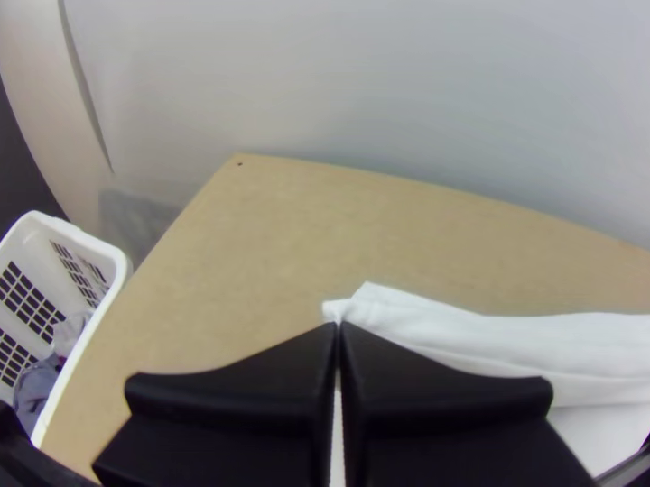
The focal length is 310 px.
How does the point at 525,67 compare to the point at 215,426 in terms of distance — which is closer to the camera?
the point at 215,426

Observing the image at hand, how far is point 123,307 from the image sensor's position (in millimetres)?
264

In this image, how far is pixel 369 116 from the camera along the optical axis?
35.7 cm

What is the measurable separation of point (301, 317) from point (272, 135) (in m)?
0.270

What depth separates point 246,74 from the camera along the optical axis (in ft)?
1.173

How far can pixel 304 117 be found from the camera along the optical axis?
1.252ft

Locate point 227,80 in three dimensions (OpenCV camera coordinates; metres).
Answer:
(-0.135, -0.223, 0.370)

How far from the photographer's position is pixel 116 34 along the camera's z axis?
33.8 cm

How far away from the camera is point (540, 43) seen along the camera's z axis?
8.78 inches

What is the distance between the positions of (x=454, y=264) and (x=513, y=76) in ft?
0.738

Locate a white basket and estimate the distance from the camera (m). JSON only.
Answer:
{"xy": [97, 243], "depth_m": 0.326}

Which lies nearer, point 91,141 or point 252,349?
point 252,349

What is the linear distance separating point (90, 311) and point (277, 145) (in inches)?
20.81

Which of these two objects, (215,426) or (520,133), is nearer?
(215,426)

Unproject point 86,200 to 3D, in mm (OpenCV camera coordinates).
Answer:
(-730, -134, 738)

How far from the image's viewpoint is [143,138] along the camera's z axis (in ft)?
1.589

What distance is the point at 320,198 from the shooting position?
354mm

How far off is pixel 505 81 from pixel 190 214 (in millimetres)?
398
